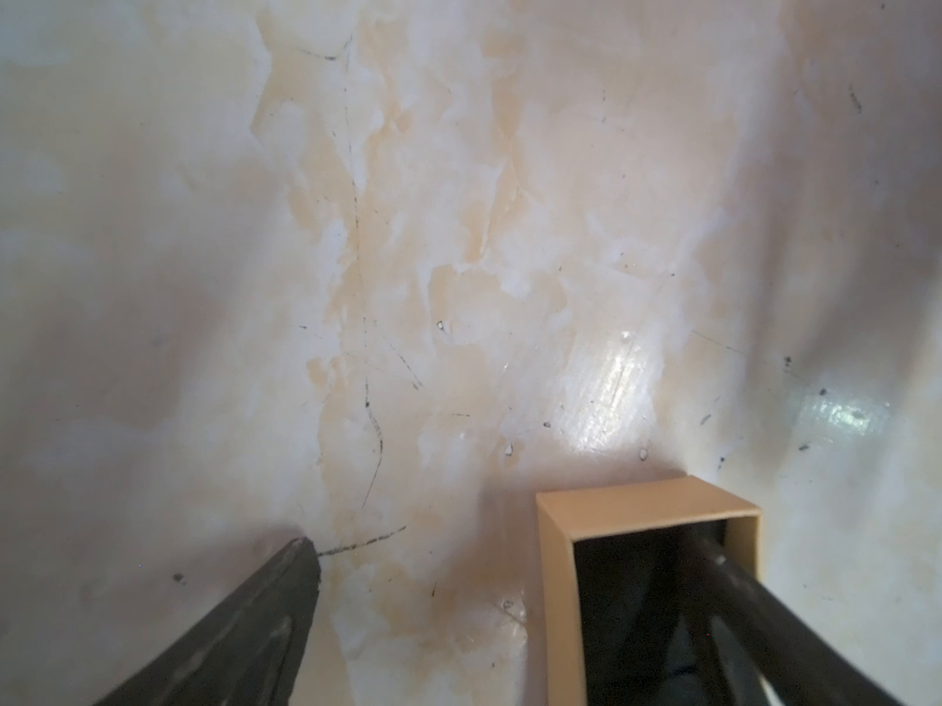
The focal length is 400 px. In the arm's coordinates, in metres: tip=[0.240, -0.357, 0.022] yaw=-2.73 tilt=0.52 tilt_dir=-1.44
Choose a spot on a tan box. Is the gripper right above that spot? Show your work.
Tan box: pixel (589, 513)
Spot straight below the gripper: (487, 537)
Error right in the picture ≈ 0.023 m
Error up in the picture ≈ 0.010 m
Picture right, in the arm's axes = (cos(yaw), sin(yaw)) = (cos(-2.73), sin(-2.73)) = (-0.916, -0.400)
Picture up, in the arm's axes = (-sin(yaw), cos(yaw)) = (0.400, -0.916)
Move = error right × picture right + error up × picture up = 0.023 × (-0.916, -0.400) + 0.010 × (0.400, -0.916) = (-0.017, -0.018) m
New position = tip + move = (0.240, -0.357) + (-0.017, -0.018) = (0.223, -0.375) m
Length of the move = √((-0.017)² + (-0.018)²) = 0.025 m
Lined up (within 0.02 m)? 0.025 ≥ 0.02, so no
